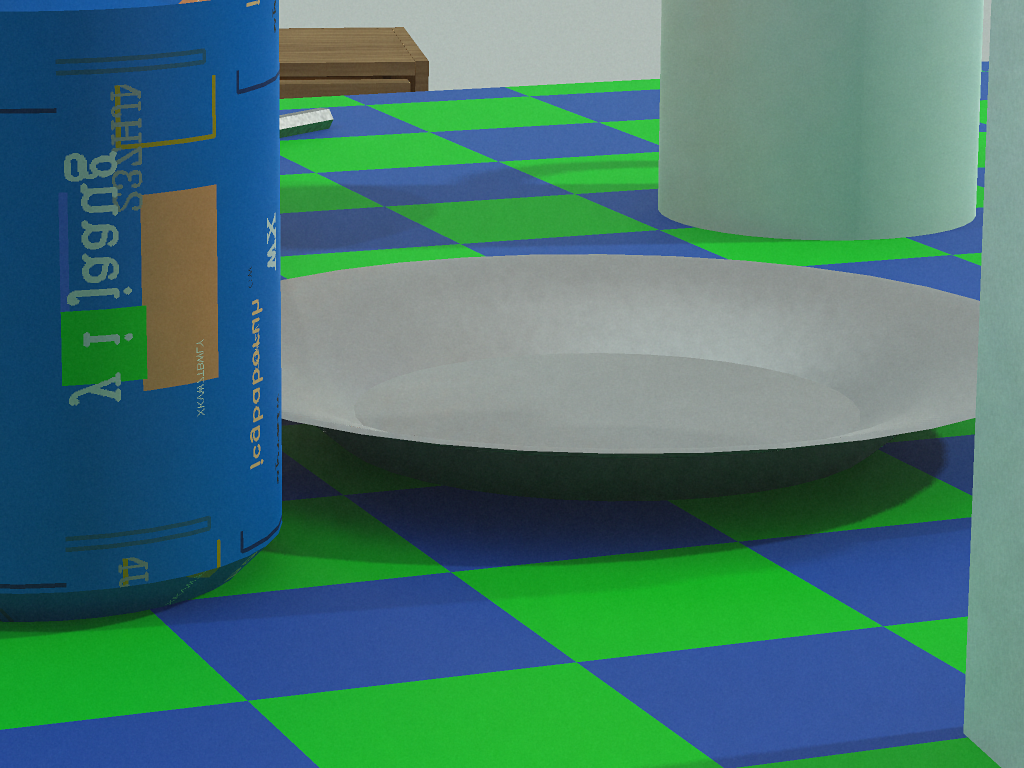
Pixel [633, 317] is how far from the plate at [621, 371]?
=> Measured point to point, the plate at [621, 371] and pixel [633, 317] are 25mm apart.
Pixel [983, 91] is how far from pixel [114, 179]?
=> Measured point to point, pixel [114, 179] and pixel [983, 91] are 555mm apart.
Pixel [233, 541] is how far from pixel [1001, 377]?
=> Measured point to point, pixel [1001, 377] and pixel [233, 541] are 128mm apart.
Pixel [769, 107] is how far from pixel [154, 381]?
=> Measured point to point, pixel [154, 381] and pixel [769, 107] are 314mm apart.
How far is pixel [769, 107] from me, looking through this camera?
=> In camera coordinates, pixel [769, 107] has a depth of 806mm.
